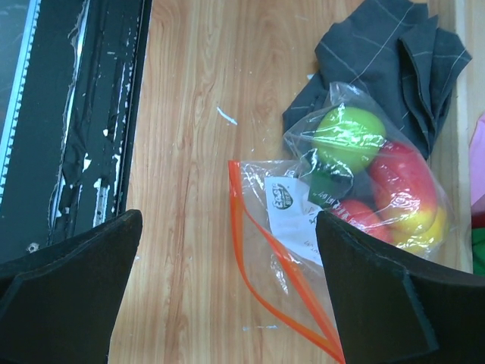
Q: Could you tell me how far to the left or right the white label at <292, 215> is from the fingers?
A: right 6 centimeters
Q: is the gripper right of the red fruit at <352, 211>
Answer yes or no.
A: no
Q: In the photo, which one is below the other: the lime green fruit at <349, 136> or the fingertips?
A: the fingertips
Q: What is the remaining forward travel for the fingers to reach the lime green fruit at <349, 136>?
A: 15 centimeters
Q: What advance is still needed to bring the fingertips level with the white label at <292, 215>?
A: 8 centimeters
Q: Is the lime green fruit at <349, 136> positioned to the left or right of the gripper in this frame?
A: right
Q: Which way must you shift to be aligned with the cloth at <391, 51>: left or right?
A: right
